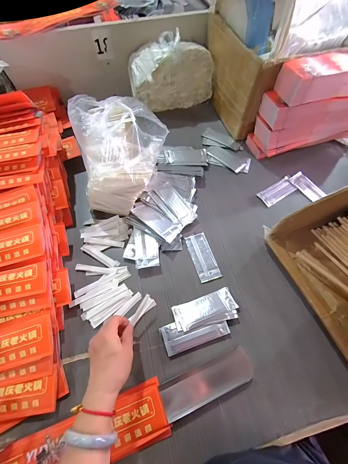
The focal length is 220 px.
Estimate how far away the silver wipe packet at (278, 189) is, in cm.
58.5
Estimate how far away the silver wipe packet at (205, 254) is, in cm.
50.2
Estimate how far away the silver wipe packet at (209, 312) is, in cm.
44.5
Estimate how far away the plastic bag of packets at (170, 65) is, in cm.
68.6
